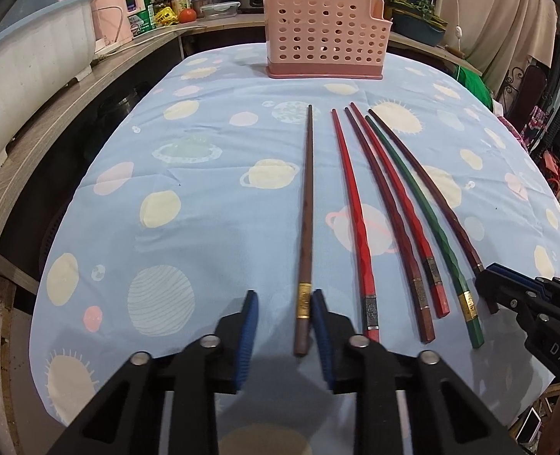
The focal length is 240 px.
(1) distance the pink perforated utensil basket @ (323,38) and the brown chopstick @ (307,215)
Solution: I get 27.2 cm.
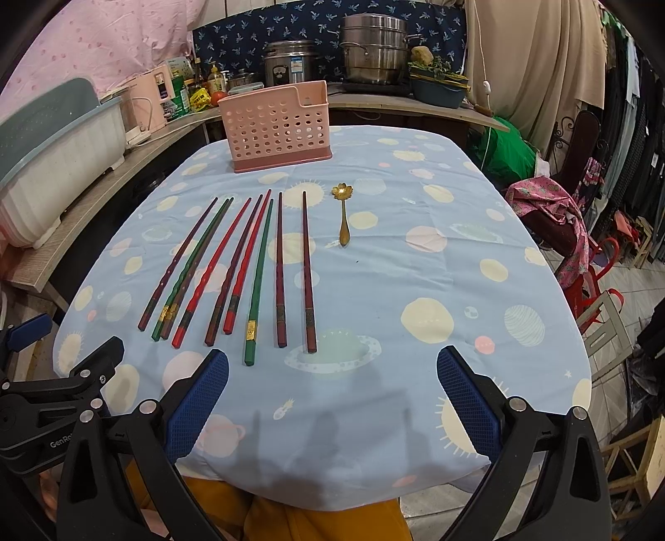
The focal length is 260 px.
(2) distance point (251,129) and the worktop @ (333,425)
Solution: I get 44.0 cm.
